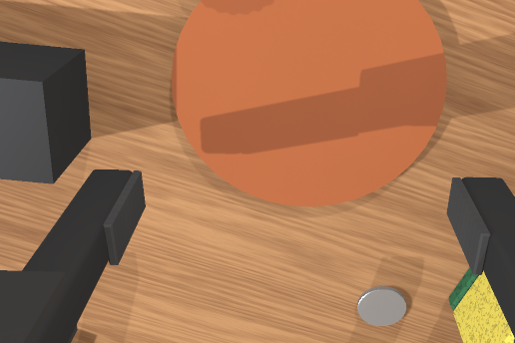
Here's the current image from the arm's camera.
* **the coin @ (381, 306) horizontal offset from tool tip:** Right 0.03m
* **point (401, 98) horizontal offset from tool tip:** Right 0.03m
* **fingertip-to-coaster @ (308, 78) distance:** 0.04m
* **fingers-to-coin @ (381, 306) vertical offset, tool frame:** Down 0.07m
